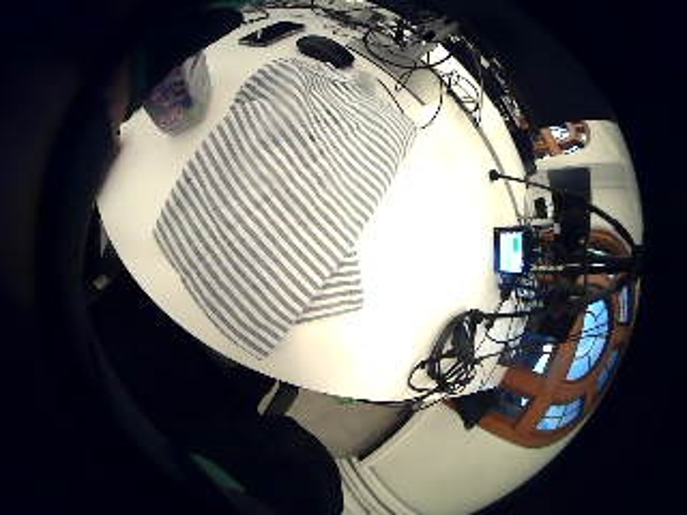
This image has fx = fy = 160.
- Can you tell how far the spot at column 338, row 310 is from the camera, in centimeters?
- 18.9 cm.
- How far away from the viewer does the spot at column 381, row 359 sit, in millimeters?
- 214 mm.
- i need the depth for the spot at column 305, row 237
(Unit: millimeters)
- 169 mm.
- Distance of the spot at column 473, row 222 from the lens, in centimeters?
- 31.8 cm.
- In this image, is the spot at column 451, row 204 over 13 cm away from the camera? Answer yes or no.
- Yes.
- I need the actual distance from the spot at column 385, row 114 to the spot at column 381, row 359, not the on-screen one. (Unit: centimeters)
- 35.7 cm.
